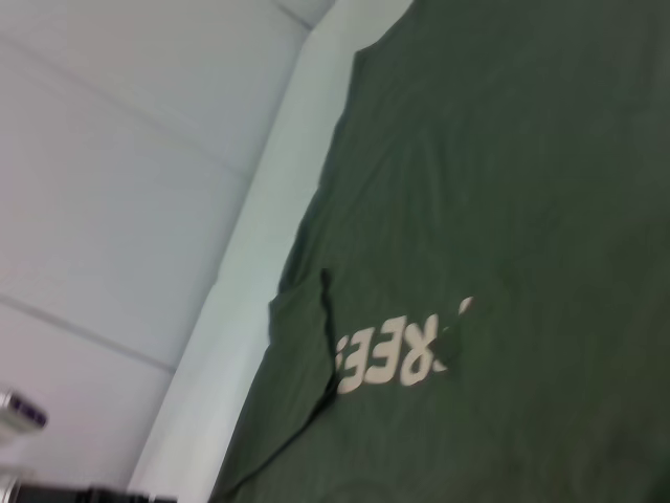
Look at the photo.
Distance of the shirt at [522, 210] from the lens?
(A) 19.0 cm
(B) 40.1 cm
(B)
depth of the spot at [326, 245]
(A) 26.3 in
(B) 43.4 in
(A)
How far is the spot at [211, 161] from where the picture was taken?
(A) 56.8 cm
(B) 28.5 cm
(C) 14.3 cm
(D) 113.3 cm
(D)
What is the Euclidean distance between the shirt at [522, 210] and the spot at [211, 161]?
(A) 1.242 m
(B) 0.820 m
(B)
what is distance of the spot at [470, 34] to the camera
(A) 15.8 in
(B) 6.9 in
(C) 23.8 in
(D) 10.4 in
(C)
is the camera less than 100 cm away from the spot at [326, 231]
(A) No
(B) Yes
(B)
